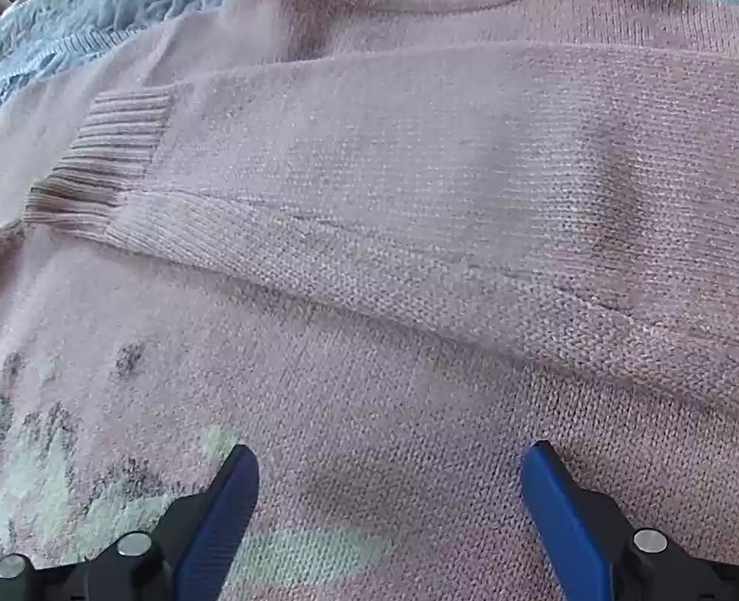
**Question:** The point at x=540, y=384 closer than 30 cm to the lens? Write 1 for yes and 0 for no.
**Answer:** 1

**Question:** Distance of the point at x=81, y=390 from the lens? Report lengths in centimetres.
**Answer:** 16.5 cm

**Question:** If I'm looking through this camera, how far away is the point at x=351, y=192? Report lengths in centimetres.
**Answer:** 16.2 cm

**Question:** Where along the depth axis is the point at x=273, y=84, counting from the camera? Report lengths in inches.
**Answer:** 8.0 in

